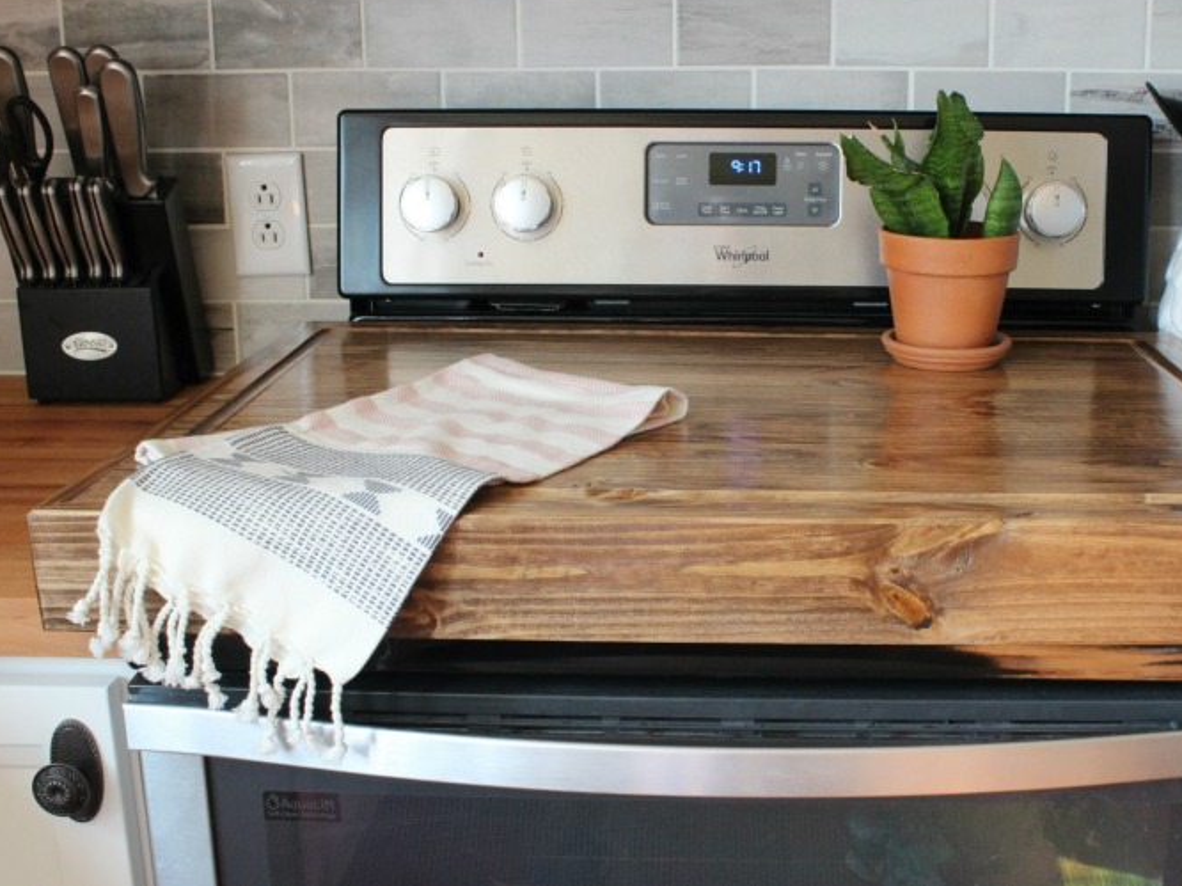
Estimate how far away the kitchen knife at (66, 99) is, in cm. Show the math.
Edges: (62, 45), (83, 174)
Actual span across the view ≈ 11.8 cm
Apparent span = √((83 − 62)² + (174 − 45)²) = 131 px
Focal length ≈ 1360 px
Depth = focal length × actual span ÷ apparent span = 1360 × 11.8 ÷ 131 = 122.5 cm
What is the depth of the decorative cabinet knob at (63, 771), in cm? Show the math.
Edges: (70, 718), (70, 820)
Actual span across the view ≈ 6.3 cm
Apparent span = 820 − 718 = 102 px
Depth = focal length × actual span ÷ apparent span = 1360 × 6.3 ÷ 102 = 84.0 cm
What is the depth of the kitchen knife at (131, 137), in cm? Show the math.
Edges: (116, 59), (138, 198)
Actual span across the view ≈ 12.9 cm
Apparent span = √((138 − 116)² + (198 − 59)²) = 141 px
Depth = focal length × actual span ÷ apparent span = 1360 × 12.9 ÷ 141 = 124.4 cm
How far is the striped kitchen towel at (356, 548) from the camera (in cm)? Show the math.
Edges: (68, 618), (688, 402)
Actual span across the view ≈ 35.3 cm
Apparent span = √((688 − 68)² + (618 − 402)²) = 657 px
Depth = focal length × actual span ÷ apparent span = 1360 × 35.3 ÷ 657 = 73.1 cm
